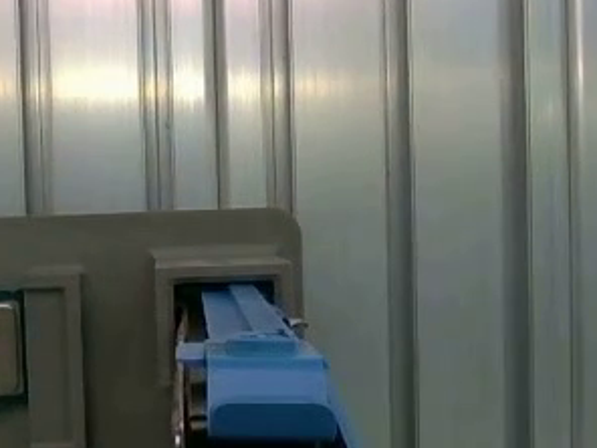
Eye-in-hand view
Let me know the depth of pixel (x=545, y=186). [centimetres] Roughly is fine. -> Close to 28 cm.
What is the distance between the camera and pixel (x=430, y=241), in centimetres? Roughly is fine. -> 28 cm, roughly.
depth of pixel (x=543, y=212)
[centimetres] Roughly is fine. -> Its depth is about 28 cm.
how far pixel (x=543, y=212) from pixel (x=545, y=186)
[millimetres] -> Best guess: 9 mm.
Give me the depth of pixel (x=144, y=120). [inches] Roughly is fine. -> Looks like 10 in.
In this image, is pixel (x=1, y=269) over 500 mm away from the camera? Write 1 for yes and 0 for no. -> 0
